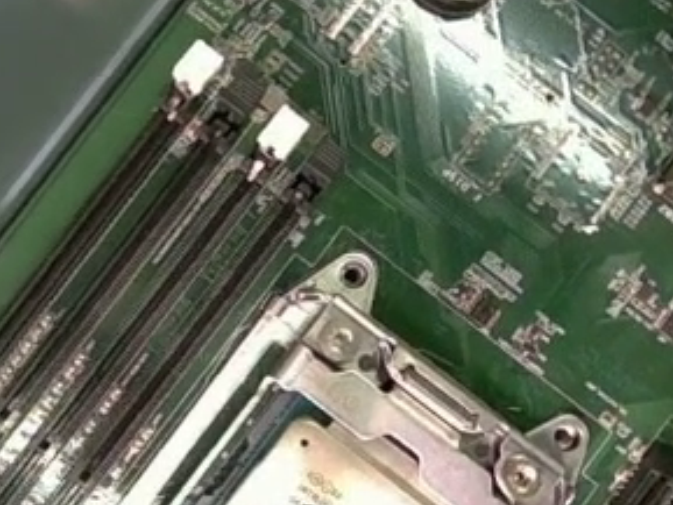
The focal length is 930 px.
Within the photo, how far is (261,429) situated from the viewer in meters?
0.190

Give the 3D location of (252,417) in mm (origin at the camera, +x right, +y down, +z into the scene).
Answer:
(-18, 34, 190)

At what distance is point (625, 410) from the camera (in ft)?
0.665

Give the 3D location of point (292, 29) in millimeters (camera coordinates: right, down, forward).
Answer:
(-10, -47, 195)

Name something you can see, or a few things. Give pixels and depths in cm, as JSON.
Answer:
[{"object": "cpu", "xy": [364, 501], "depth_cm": 18.7}]

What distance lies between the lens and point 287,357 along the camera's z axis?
7.37 inches

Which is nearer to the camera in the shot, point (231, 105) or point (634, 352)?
point (231, 105)

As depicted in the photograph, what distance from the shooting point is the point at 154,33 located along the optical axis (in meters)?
0.192

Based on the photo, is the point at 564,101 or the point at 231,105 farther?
the point at 564,101

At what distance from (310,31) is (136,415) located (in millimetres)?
89

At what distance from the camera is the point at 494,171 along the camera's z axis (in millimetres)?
200

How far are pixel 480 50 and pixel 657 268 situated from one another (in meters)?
0.060

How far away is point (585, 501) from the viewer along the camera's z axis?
201 millimetres

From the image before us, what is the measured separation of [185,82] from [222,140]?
0.58 inches

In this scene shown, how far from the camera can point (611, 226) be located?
203 mm

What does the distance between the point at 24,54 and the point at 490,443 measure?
119 mm

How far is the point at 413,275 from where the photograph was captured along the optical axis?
0.648 feet
